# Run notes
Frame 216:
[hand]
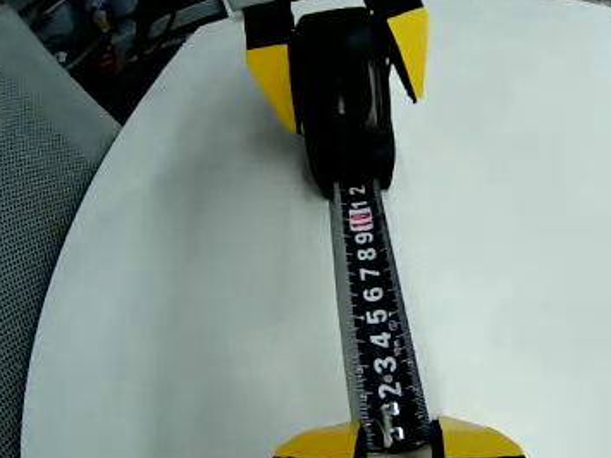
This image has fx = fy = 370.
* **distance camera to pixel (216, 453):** 126mm.
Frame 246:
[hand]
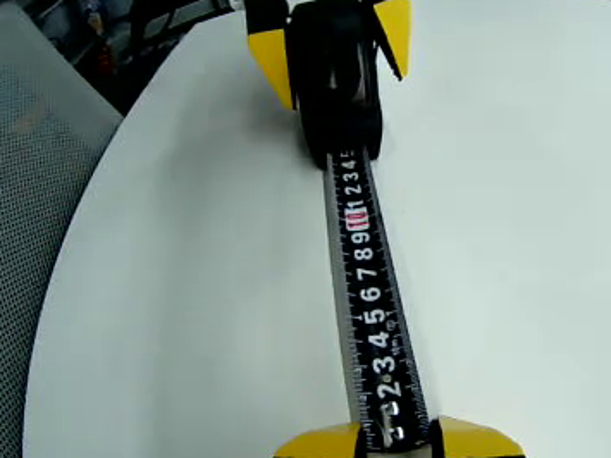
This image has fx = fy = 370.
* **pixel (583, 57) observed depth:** 262mm.
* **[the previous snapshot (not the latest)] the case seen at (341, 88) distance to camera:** 159mm.
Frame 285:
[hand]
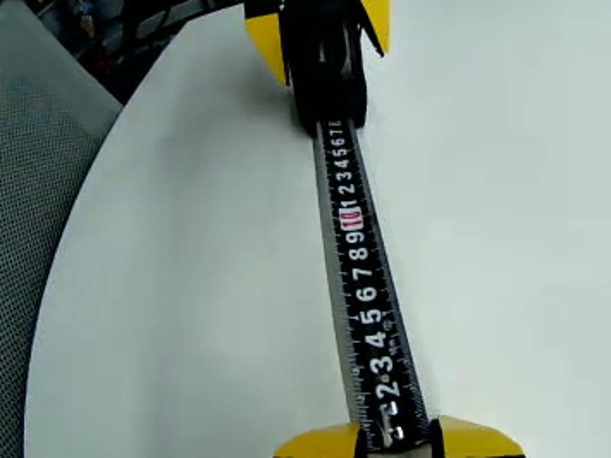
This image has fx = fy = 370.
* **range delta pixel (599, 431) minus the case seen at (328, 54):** -104mm.
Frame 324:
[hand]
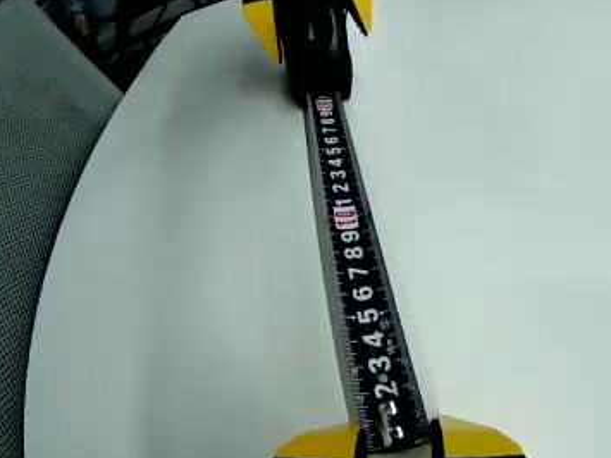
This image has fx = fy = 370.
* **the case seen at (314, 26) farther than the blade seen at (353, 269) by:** 60mm.
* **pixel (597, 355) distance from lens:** 111mm.
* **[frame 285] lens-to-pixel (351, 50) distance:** 195mm.
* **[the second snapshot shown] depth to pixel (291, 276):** 172mm.
